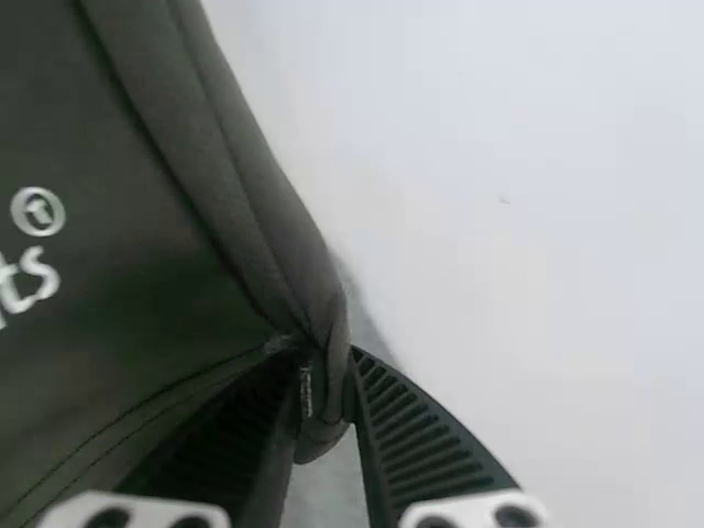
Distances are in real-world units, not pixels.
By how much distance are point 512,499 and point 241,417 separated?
5.2 cm

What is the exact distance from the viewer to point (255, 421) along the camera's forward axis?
0.320 feet

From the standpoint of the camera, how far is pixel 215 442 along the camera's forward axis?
90mm

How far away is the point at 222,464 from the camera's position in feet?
0.279

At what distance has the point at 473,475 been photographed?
84 mm

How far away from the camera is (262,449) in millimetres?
91

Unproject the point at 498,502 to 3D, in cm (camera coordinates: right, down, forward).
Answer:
(2.0, 3.6, 7.5)

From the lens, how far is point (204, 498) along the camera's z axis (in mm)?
78

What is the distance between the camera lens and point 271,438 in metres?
0.095

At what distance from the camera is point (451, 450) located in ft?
0.296

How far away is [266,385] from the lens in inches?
4.29

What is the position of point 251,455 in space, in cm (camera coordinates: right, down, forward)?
(-2.0, 3.4, 8.9)

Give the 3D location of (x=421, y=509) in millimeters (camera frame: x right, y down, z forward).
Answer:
(9, 37, 76)
